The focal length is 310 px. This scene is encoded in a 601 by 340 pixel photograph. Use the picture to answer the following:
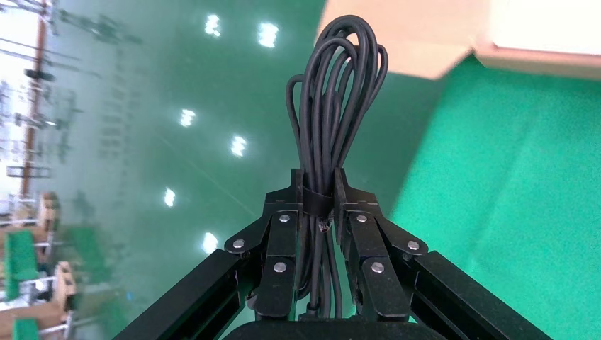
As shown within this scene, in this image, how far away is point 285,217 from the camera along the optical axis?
124 mm

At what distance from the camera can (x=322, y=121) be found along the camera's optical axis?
0.157 m

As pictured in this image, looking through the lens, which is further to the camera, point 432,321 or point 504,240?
point 504,240

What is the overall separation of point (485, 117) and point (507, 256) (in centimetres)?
15.6

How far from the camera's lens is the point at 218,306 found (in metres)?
0.094

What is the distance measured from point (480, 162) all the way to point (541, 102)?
8.2 cm

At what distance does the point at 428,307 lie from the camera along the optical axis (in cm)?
10.0

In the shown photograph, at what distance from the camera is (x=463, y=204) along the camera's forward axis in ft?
1.179

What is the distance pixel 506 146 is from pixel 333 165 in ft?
0.883

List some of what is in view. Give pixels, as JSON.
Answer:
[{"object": "data cable", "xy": [339, 99]}]

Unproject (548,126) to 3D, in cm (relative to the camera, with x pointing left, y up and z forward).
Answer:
(-25.0, 4.8, 30.9)

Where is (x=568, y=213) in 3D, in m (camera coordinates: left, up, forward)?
(-0.262, -0.039, 0.300)

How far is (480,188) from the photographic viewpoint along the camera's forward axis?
0.348 m

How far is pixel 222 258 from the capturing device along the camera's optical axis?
10.2cm

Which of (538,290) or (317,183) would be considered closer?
(317,183)

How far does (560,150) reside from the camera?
30.2cm

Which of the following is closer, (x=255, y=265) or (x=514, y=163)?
(x=255, y=265)

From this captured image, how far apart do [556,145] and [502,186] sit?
0.204 ft
